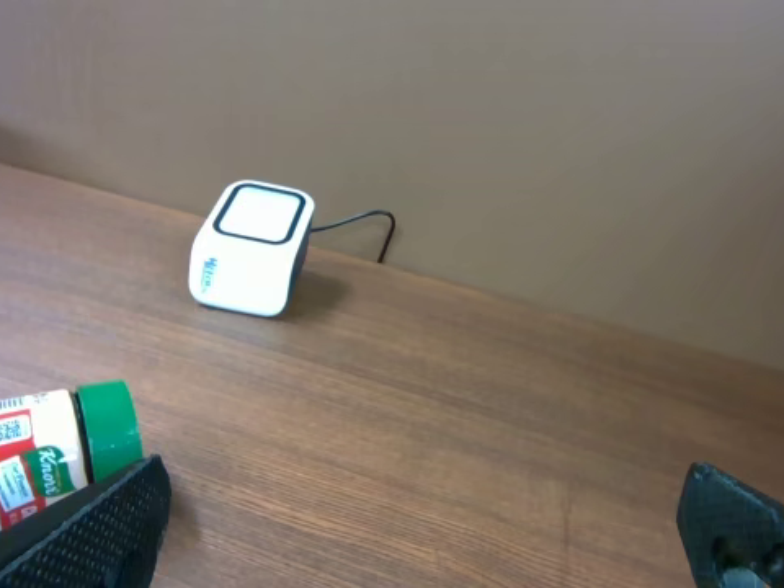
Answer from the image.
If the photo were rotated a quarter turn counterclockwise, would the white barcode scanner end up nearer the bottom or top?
Bottom
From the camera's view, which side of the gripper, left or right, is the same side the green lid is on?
Left
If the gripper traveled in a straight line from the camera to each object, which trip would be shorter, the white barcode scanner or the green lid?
The green lid
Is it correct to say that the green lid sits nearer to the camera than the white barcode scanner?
Yes
